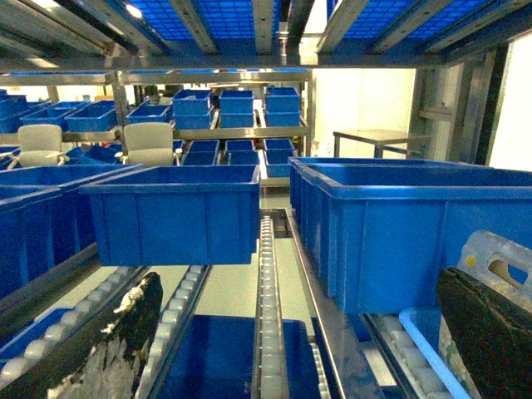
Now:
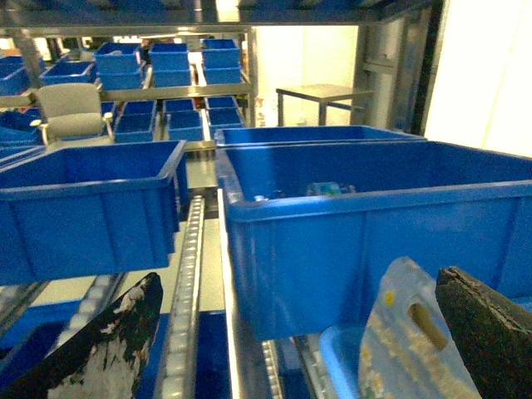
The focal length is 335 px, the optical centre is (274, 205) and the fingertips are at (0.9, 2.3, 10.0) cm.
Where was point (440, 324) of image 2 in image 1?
[519, 270]
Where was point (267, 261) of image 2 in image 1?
[358, 237]
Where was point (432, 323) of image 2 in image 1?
[512, 271]
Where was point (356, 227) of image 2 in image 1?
[435, 214]
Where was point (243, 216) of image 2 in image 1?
[342, 195]
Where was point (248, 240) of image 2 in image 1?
[343, 218]
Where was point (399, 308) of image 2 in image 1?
[480, 266]
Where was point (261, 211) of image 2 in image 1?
[357, 192]
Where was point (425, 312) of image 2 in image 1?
[503, 266]
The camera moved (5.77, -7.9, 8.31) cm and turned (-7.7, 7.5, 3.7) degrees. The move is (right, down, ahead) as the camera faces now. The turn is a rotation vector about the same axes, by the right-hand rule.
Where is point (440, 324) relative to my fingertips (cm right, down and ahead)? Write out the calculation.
Match in image 1: (519, 270)
Lens distortion: small
Without the rotation = (519, 270) rotated by (7.7, -7.5, -3.7) degrees = (457, 208)
Shift in y = 208 − 324 = -116 px
Pixels from centre = 208 − 205 = 3 px
Depth = (focal length × move down − pixels from centre × move ahead) ÷ shift = (335 × (-7.9) − 3 × 8.31) ÷ (-116) = (-2646.5 − 24.93) ÷ (-116) = -2671.43 ÷ (-116) = 23.0 cm
Right of the camera ≈ 11.5 cm
Down from the camera ≈ 8.3 cm
Offset = (right, down, depth) − fingertips = (11.5, 8.3, 23.0) − (0.9, 2.3, 10.0) = (10.6, 6.0, 13.0) cm
Between the fingers? no
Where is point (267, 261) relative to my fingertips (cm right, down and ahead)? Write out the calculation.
Match in image 1: (358, 237)
Lens distortion: small
Without the rotation = (358, 237) rotated by (7.7, -7.5, -3.7) degrees = (313, 188)
Shift in y = 188 − 261 = -73 px
Pixels from centre = 188 − 205 = -17 px
Depth = (focal length × move down − pixels from centre × move ahead) ÷ shift = (335 × (-7.9) − (-17) × 8.31) ÷ (-73) = (-2646.5 − (-141.27)) ÷ (-73) = -2505.23 ÷ (-73) = 34.3 cm
Right of the camera = (x − centre x) × depth ÷ focal length = (267 − 274) × 34.3 ÷ 335 = -0.7 cm
Down from the camera = (y − centre y) × depth ÷ focal length = (261 − 205) × 34.3 ÷ 335 = 5.7 cm
Offset = (right, down, depth) − fingertips = (-0.7, 5.7, 34.3) − (0.9, 2.3, 10.0) = (-1.6, 3.4, 24.3) cm
Between the fingers? no
